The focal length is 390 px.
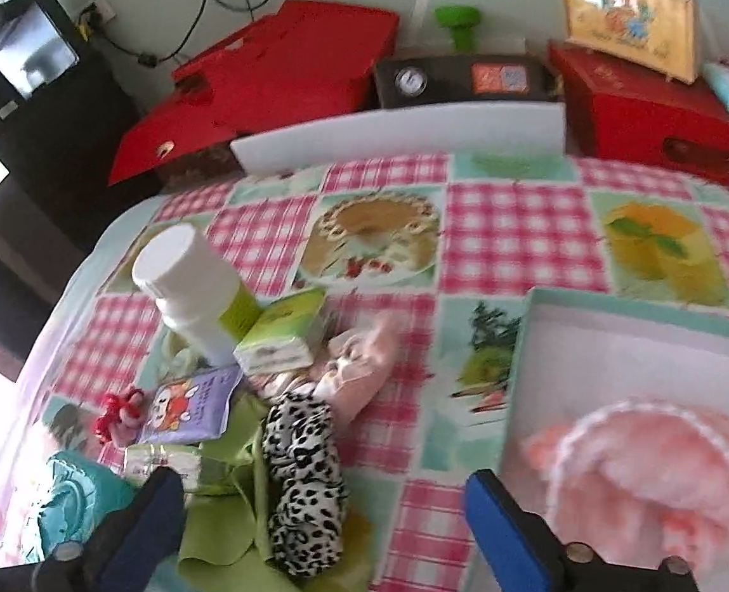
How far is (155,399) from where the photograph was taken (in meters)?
0.253

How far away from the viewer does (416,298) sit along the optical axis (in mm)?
268

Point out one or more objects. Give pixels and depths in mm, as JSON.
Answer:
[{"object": "green cloth", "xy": [231, 544], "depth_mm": 161}, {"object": "leopard-print cloth", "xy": [307, 487], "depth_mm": 160}, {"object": "tray", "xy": [516, 423], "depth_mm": 190}]

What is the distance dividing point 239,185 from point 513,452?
0.401 m

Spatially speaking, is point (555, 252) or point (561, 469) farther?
point (555, 252)

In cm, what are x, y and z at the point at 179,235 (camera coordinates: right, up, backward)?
(-11.1, 4.0, -21.8)

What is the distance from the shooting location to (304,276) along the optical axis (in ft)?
1.026

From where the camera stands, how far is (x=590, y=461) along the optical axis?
128mm

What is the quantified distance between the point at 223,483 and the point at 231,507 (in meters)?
0.020

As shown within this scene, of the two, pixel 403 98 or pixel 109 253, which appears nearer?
pixel 403 98

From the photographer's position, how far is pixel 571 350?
209mm

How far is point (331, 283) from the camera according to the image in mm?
299

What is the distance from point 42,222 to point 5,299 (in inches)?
6.59

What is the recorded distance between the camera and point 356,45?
1.413 feet

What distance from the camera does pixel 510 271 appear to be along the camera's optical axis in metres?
0.261

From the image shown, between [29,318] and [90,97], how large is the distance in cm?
46.3

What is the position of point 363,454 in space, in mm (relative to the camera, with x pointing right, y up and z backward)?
(0, -88, -205)

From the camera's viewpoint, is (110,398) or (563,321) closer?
(563,321)
